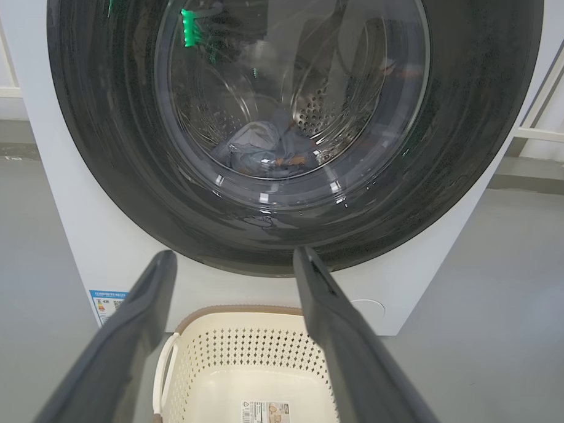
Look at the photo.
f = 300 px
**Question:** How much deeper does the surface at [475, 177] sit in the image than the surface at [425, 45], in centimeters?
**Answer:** 6.6 cm.

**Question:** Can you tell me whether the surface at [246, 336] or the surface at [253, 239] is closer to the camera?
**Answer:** The surface at [253, 239].

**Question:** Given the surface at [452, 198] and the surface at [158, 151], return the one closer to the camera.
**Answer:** The surface at [158, 151].

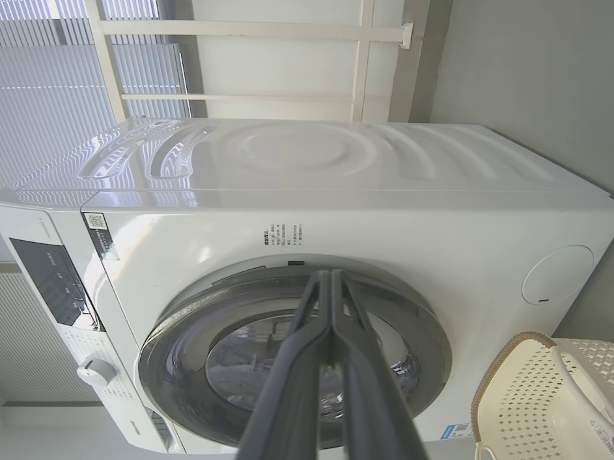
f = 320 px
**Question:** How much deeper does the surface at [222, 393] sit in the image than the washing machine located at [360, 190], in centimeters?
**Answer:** 13.9 cm.

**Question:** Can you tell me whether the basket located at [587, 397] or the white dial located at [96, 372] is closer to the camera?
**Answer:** The basket.

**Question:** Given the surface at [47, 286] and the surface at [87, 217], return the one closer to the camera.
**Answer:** The surface at [87, 217].

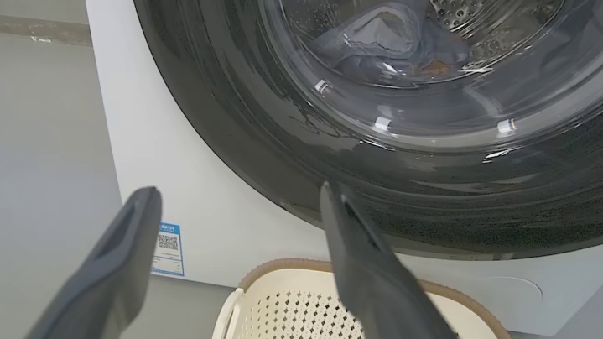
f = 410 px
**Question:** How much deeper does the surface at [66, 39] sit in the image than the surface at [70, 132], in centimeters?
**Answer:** 19.0 cm.

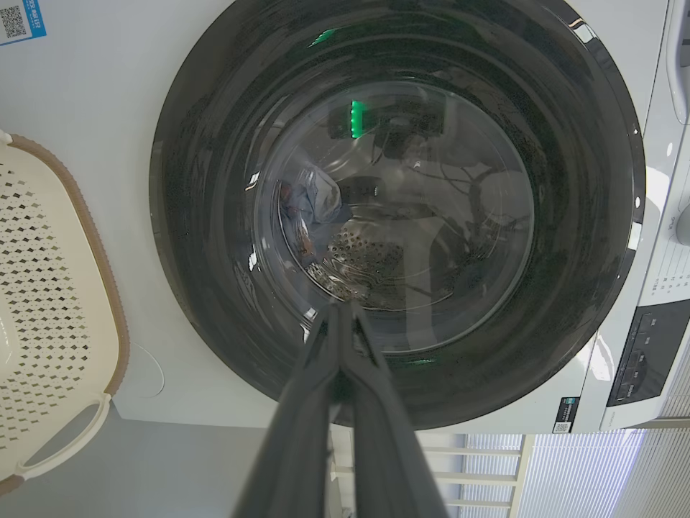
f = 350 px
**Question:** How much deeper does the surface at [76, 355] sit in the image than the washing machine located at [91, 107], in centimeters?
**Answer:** 6.3 cm.

